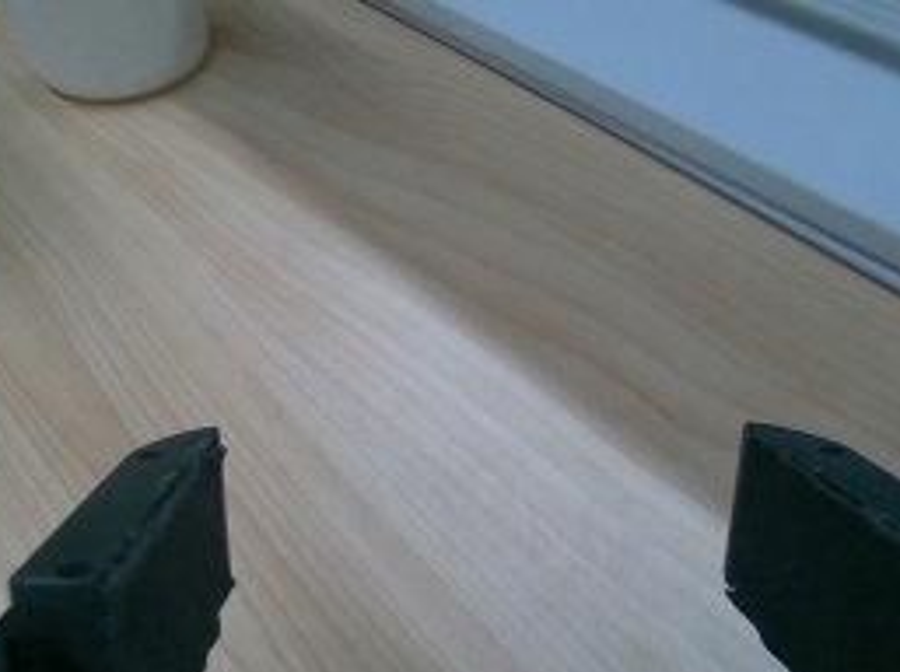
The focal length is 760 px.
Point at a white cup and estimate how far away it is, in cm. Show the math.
Position in the image: (110, 47)
Edge pixels: (26, 50), (204, 50)
Size in the image = 204 - 26 = 178 px
Physical size ≈ 5.8 cm
Distance from the camera = focal length * physical size / size in the image = 760 * 5.8 / 178 = 24.8 cm
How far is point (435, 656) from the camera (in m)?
0.152
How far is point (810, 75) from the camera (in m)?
0.239
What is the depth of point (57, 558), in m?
0.067
